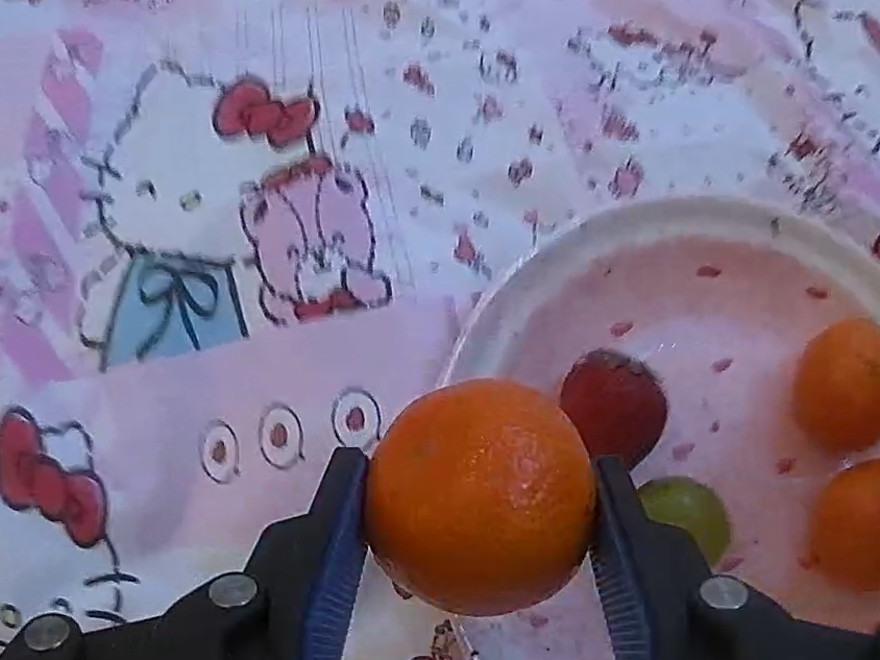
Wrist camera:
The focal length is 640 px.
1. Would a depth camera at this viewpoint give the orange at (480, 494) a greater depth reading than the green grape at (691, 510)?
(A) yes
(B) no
(B) no
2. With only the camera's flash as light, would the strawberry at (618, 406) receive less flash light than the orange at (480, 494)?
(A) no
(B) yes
(B) yes
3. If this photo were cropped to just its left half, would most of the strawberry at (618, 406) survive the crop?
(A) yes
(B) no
(B) no
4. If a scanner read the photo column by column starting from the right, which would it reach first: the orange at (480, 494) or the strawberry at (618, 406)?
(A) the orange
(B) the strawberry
(B) the strawberry
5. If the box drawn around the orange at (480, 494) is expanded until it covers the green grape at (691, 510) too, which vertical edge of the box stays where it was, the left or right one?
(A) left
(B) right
(A) left
